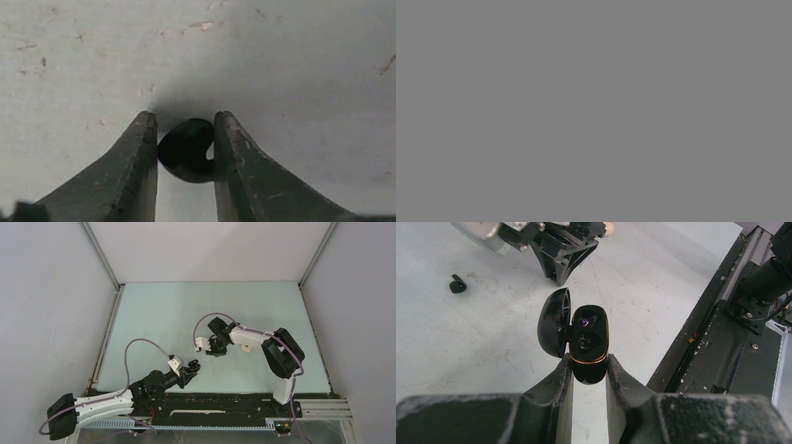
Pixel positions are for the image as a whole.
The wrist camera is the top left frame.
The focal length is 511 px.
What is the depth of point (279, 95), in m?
0.150
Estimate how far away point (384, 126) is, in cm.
15.7
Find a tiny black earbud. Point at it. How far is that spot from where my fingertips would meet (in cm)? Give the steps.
Where the fingertips would meet: pixel (183, 121), depth ≈ 14.9 cm
Tiny black earbud: pixel (187, 151), depth ≈ 15.2 cm
Forward = object depth - fingertip depth = 15.2 - 14.9 = 0.3 cm
Right of the fingertips ≈ 0.1 cm
Down from the fingertips ≈ 0.9 cm
Distance = √(forward² + right² + down²) = √(0.3² + 0.1² + 0.9²) = 1.0 cm
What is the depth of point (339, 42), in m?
0.143
